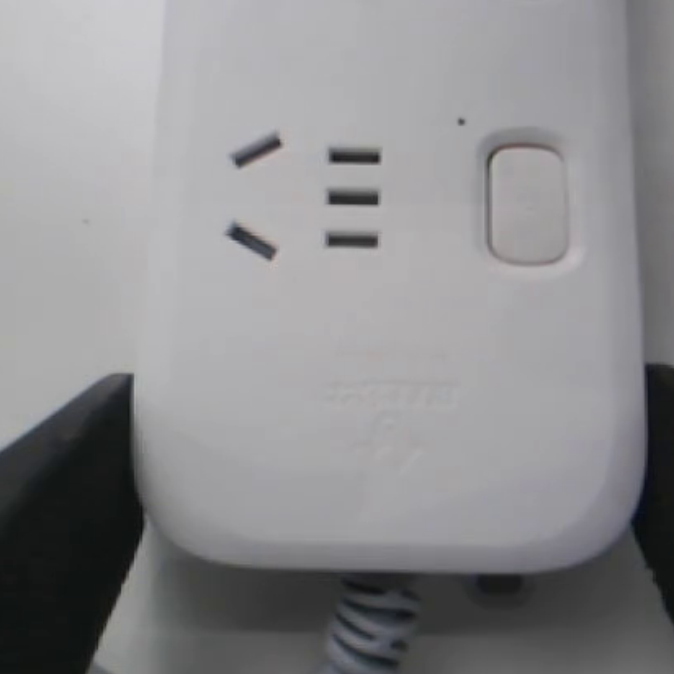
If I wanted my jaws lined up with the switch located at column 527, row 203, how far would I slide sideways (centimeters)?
Approximately 1.9 centimeters to the right.
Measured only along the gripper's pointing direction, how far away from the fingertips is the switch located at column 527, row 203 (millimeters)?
It's 6 millimeters.
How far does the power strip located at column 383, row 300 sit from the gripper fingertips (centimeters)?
The fingertips are 2.8 centimeters from the power strip located at column 383, row 300.
